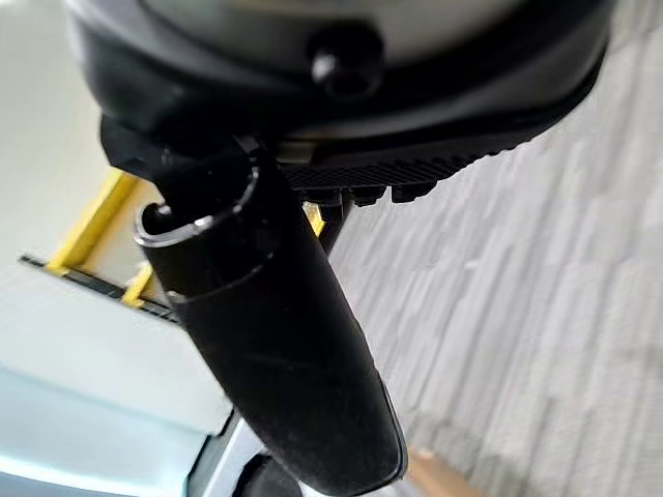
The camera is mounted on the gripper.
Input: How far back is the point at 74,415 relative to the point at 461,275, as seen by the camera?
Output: 105.9cm
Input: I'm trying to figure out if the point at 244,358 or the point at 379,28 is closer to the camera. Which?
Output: The point at 379,28
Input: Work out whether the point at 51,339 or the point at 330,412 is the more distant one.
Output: The point at 51,339
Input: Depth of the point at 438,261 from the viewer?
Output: 103.7cm
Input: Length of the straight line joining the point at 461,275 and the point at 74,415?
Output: 246.5cm
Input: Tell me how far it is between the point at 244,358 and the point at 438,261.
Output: 103.9cm
